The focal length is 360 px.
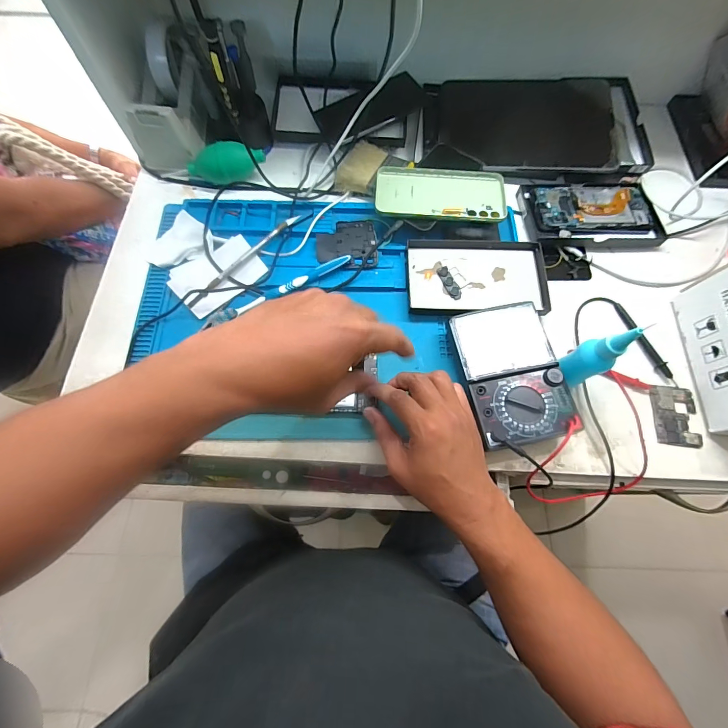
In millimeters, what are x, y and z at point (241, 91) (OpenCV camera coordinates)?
(-155, -346, 447)

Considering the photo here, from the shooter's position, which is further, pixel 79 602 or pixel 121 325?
pixel 79 602

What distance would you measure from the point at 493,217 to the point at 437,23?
449mm

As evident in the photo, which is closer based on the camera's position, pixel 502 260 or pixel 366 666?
pixel 366 666

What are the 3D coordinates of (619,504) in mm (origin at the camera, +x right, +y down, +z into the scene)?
(850, 466, 1204)

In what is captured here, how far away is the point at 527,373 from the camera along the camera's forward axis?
1.251 ft

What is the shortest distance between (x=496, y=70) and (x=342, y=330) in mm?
703

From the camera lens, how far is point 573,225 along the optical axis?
1.584ft

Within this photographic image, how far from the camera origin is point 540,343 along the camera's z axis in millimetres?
389

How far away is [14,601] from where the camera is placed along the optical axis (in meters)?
0.882

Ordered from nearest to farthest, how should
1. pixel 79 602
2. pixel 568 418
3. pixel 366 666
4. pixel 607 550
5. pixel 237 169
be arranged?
pixel 366 666 → pixel 568 418 → pixel 237 169 → pixel 79 602 → pixel 607 550

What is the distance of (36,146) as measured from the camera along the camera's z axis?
1.708 feet

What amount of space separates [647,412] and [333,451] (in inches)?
14.17

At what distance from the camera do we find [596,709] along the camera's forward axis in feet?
0.939

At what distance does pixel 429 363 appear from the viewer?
41.9cm

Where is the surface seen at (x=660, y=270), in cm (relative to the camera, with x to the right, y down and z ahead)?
(40.5, -12.9, 48.9)

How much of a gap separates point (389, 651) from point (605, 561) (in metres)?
1.360

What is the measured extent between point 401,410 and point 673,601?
1322 mm

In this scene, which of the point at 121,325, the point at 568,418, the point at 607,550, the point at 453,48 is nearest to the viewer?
the point at 568,418

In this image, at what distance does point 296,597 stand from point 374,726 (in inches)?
4.75

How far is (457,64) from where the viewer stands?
663 millimetres

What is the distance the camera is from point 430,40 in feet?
2.122

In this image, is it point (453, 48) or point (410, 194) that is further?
point (453, 48)
